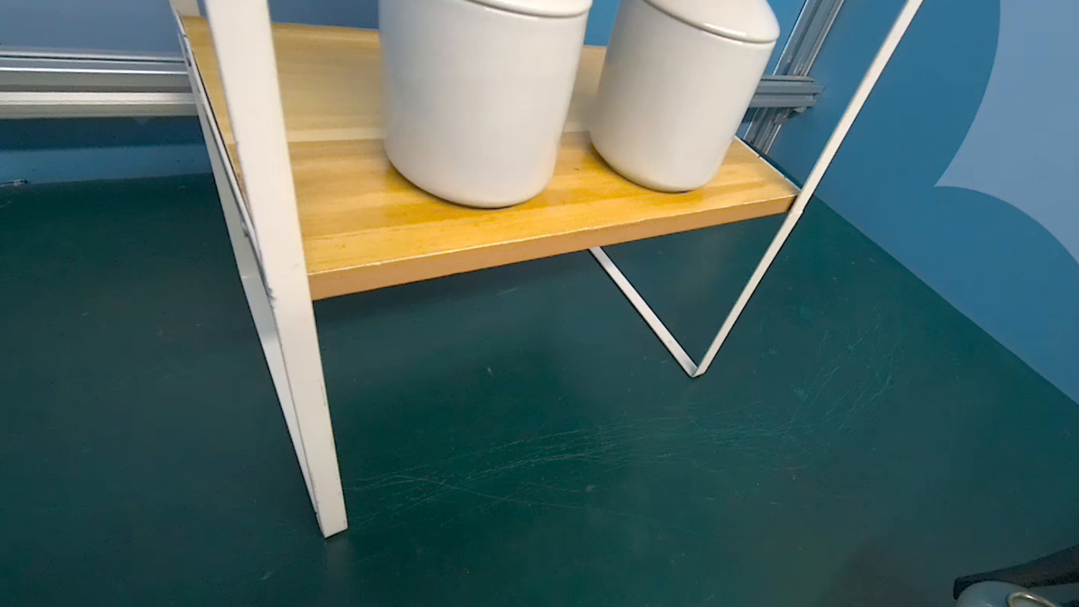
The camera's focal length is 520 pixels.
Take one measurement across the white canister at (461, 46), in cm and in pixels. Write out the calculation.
Actual span ≈ 7.1 cm
Edges: (380, 46), (581, 46)
Span in the image = 581 - 380 = 201 px
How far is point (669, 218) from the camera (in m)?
0.26
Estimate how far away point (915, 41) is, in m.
0.65
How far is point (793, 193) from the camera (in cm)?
31.1
